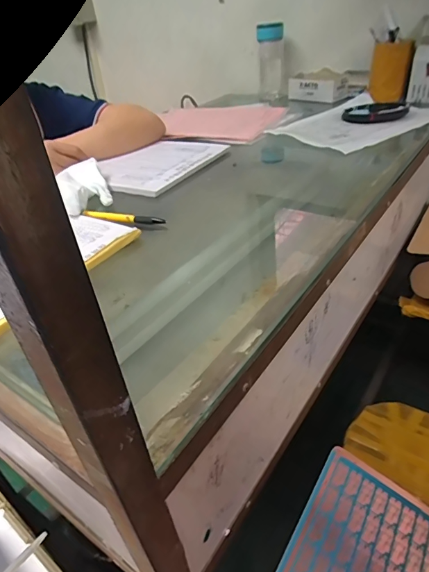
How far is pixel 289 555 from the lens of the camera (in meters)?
0.352

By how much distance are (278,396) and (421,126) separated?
64.2 cm

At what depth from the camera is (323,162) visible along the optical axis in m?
1.029

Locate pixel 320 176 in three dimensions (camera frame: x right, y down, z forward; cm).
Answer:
(29.3, -30.3, 109.2)

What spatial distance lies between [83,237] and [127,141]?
0.987ft

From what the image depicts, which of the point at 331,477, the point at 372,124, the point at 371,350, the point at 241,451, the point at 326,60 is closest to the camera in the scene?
the point at 241,451

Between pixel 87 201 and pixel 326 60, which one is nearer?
pixel 87 201

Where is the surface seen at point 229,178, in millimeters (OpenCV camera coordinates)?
(50, -361, 1329)

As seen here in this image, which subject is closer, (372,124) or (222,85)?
(372,124)

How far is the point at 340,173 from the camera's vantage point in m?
1.037

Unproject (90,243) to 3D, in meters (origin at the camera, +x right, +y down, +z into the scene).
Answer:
(-0.144, -0.050, 0.458)

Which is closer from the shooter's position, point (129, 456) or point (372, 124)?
point (129, 456)

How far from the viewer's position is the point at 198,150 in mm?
699

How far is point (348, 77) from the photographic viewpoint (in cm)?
91.5

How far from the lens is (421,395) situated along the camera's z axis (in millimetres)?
1382

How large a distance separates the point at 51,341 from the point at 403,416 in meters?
0.771

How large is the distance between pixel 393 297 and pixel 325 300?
32.88 inches

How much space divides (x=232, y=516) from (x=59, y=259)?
331 mm

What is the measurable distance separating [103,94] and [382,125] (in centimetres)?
110.5

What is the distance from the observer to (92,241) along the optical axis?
45.9 cm

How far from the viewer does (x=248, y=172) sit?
126.1 centimetres

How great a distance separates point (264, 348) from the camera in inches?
12.59

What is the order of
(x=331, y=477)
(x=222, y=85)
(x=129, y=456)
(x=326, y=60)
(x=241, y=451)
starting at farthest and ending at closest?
(x=222, y=85) > (x=326, y=60) > (x=331, y=477) > (x=241, y=451) > (x=129, y=456)
